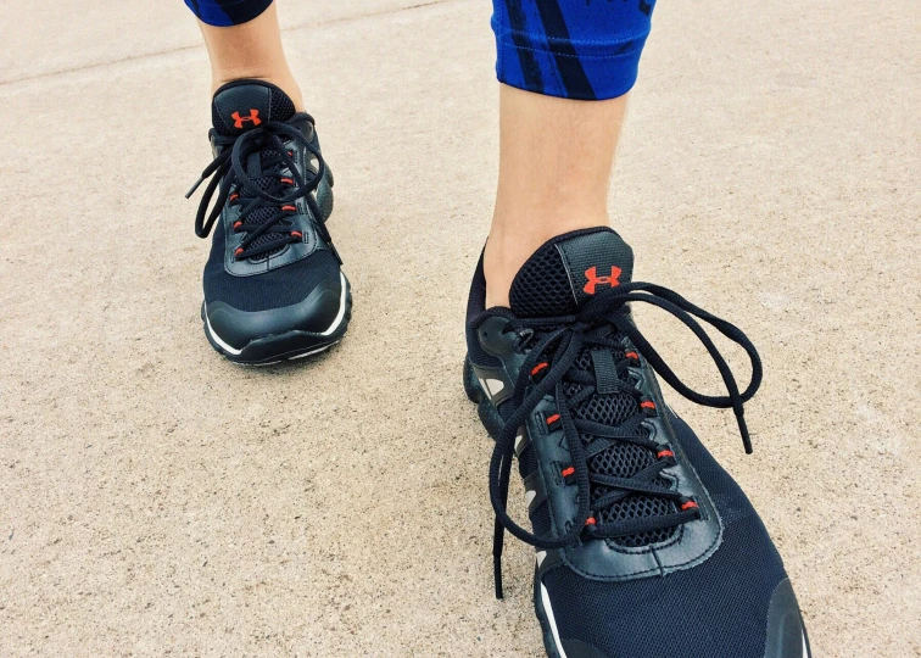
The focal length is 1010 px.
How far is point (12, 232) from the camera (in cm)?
86.7
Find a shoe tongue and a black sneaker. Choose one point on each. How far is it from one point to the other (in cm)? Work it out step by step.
Shoe tongue: at (570, 272), depth ≈ 51.1 cm
Black sneaker: at (269, 232), depth ≈ 71.0 cm
Offset across the image ≈ 19.3 cm
Depth offset = 71.0 - 51.1 = 19.9 cm
Distance = sqrt(offset across the image^2 + depth offset^2) = sqrt(19.3^2 + 19.9^2) = 27.7 cm
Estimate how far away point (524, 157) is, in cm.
51.8
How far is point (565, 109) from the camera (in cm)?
49.8
